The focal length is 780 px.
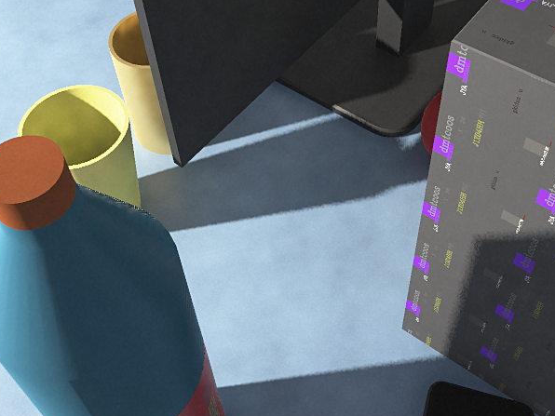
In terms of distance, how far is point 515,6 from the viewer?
348mm

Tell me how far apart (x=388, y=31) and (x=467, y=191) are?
1.068ft

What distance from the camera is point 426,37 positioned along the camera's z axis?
0.722 metres

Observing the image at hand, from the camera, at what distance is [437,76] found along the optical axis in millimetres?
692

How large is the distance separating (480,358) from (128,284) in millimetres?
299

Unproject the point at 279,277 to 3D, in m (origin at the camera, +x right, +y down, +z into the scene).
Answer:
(0.002, 0.053, 0.593)

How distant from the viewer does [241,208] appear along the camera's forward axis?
632 millimetres

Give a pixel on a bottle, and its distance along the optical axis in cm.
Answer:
(95,316), 29.4 cm

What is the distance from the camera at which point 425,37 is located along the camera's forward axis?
2.369 ft

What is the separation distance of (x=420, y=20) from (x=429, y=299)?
0.305 meters

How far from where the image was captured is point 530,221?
389 mm

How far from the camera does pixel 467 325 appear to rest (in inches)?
19.67

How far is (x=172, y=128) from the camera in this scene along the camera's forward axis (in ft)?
1.707

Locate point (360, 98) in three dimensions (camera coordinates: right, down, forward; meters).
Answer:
(0.073, -0.096, 0.682)
